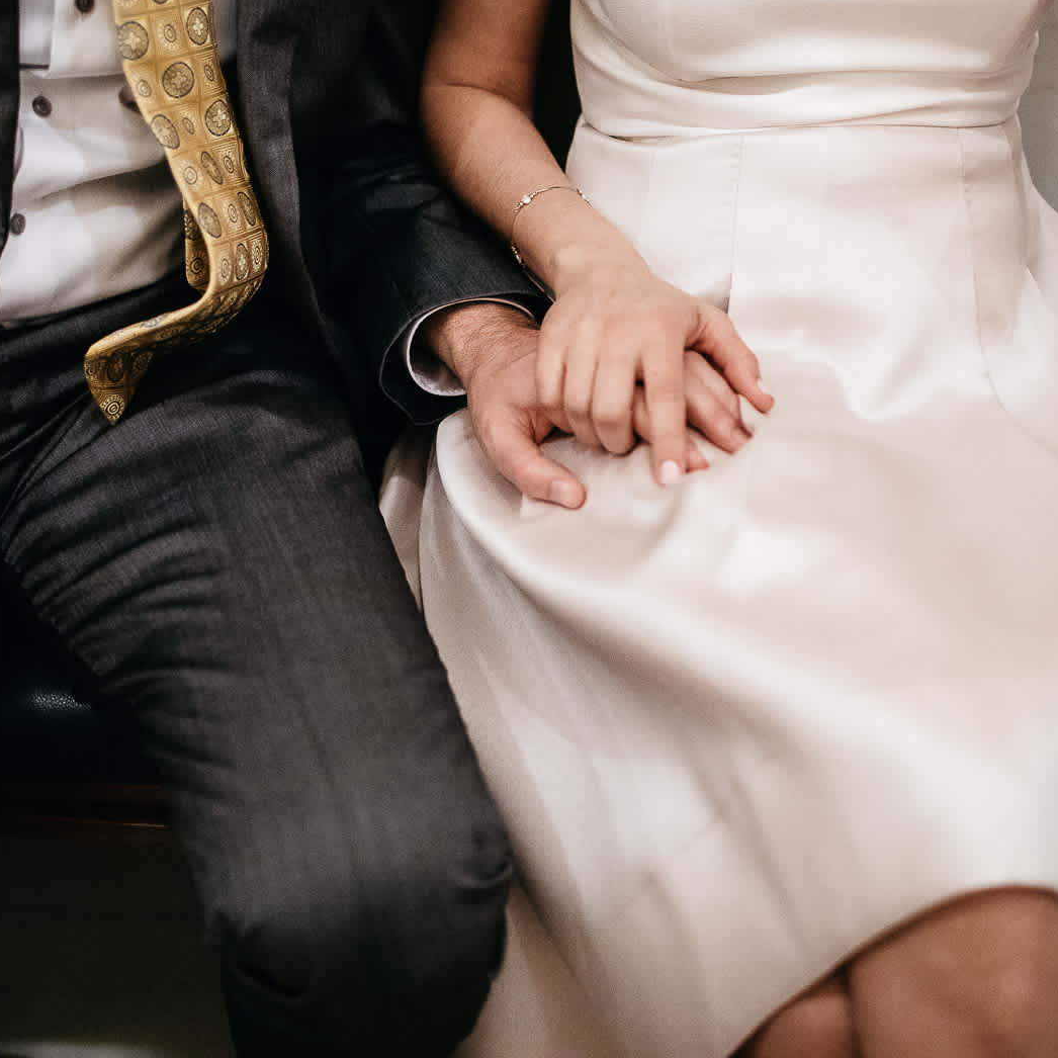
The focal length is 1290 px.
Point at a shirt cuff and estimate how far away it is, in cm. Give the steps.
Pixel: (434, 363)
Edge pixels: (410, 376), (500, 297)
Apparent span = sqrt((500 - 410)**2 + (376 - 297)**2) = 120 px
Real span ~ 7.2 cm
Distance from the camera = focal length * real span / apparent span = 1290 * 7.2 / 120 = 77.4 cm
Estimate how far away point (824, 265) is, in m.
0.709
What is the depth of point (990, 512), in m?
0.618
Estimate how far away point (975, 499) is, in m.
0.625
